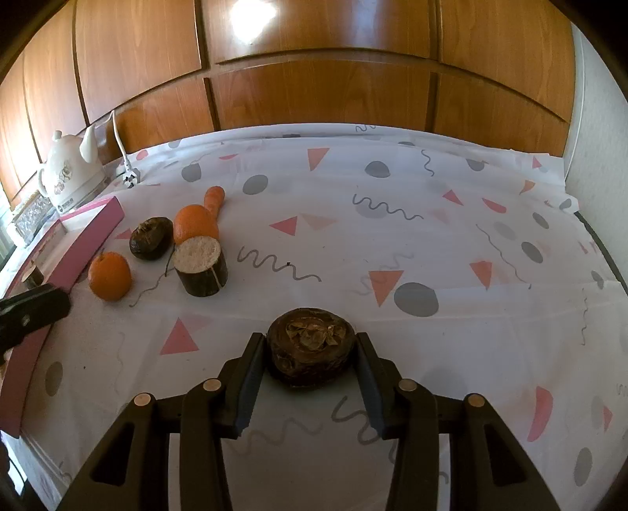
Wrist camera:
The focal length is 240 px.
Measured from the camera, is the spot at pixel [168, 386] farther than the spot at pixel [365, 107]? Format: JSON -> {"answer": false}
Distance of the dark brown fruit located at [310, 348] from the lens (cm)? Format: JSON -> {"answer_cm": 10.4}
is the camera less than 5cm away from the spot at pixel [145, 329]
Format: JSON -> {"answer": false}
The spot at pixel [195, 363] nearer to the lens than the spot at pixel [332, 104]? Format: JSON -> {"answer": true}
